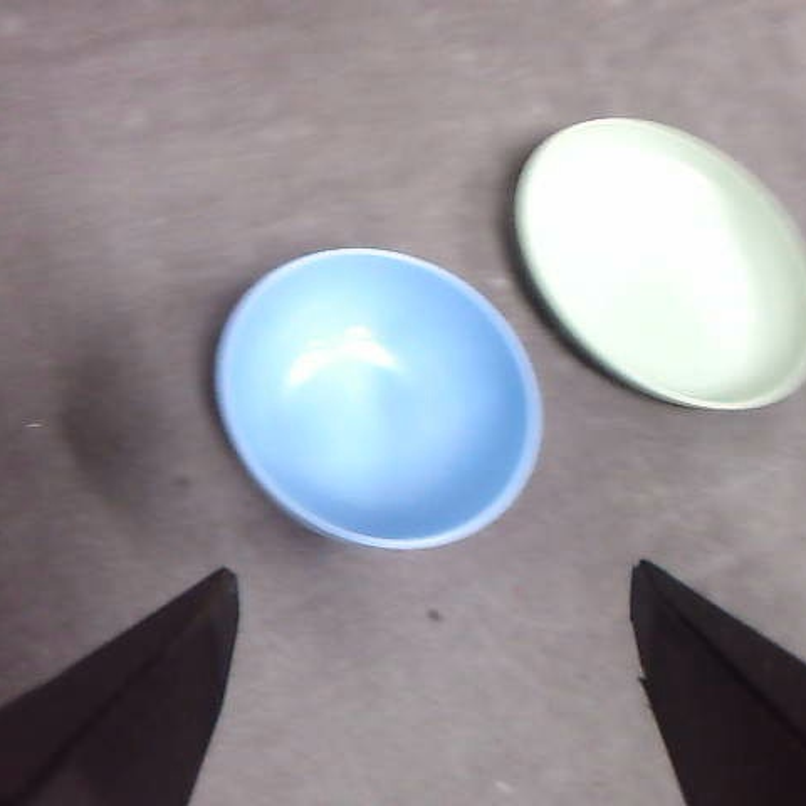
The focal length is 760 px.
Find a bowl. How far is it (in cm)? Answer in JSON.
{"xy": [378, 398], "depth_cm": 37.1}
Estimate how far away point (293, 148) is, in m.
0.423
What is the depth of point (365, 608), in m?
0.333
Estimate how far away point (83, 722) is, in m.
0.079
